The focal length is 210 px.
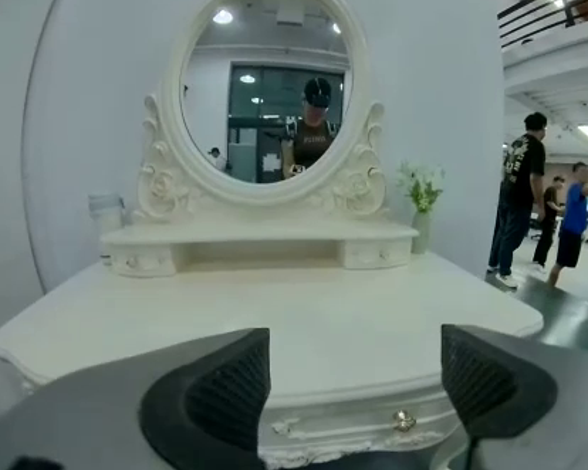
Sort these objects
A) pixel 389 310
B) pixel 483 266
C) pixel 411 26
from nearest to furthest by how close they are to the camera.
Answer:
pixel 389 310 → pixel 411 26 → pixel 483 266

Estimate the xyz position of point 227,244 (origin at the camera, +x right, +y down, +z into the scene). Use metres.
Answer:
(-0.164, 0.025, 0.545)

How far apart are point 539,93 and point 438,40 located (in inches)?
139.18

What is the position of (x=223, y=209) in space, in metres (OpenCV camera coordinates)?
(-0.177, -0.062, 0.544)

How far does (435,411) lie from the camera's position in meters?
0.20

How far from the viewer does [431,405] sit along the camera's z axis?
196mm

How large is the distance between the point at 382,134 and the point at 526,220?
2.20 m

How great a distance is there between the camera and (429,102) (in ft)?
1.62

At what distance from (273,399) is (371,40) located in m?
0.79

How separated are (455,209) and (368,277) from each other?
1.496 ft

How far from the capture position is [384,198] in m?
0.54

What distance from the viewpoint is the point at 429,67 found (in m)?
0.46

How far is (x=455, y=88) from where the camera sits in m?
0.48

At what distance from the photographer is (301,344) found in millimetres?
273

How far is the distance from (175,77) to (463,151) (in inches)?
35.34

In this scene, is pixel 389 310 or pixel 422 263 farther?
pixel 422 263

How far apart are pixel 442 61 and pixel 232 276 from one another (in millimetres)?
883

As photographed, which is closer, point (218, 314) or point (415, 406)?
point (415, 406)

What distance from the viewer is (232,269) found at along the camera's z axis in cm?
51.2

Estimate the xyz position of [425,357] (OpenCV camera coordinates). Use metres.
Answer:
(0.153, 0.158, 0.213)

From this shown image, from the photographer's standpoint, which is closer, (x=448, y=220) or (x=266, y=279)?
(x=266, y=279)

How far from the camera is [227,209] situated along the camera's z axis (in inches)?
21.40

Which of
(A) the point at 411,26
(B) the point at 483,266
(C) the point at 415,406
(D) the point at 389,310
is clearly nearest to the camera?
(C) the point at 415,406
